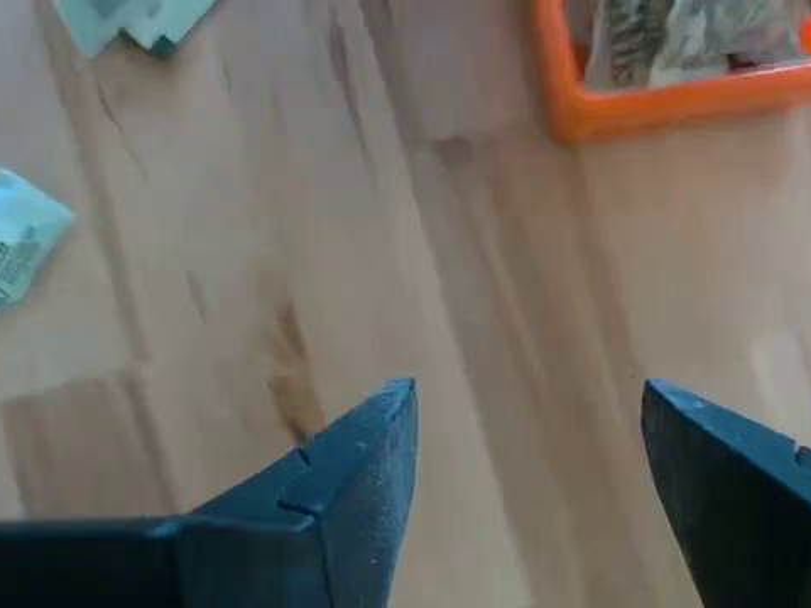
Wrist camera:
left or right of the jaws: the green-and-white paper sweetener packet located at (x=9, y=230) Left, I think.
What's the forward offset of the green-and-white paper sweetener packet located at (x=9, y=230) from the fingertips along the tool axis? About 0.06 m, forward only.
